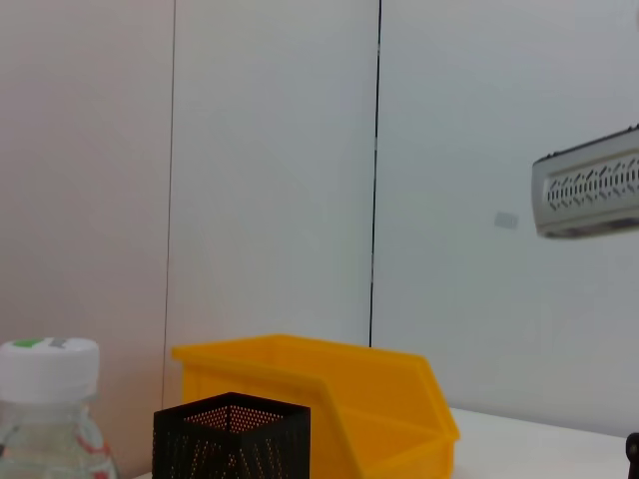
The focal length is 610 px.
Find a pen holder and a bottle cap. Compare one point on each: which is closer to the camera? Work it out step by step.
Pen holder: pixel (230, 439), depth: about 33.7 cm
Bottle cap: pixel (49, 364), depth: about 19.3 cm
Depths: 19.3 < 33.7
Answer: bottle cap
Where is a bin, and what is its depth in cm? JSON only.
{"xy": [329, 398], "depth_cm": 42.9}
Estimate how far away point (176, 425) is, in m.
0.36
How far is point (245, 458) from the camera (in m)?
0.34
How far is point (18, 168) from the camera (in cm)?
47.8
